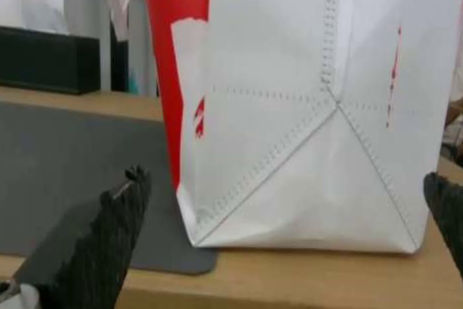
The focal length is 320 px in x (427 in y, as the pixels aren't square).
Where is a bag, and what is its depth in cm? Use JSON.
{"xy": [306, 52], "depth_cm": 22.9}
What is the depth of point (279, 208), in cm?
24.4
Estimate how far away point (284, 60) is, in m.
0.228
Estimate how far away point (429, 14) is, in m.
0.235
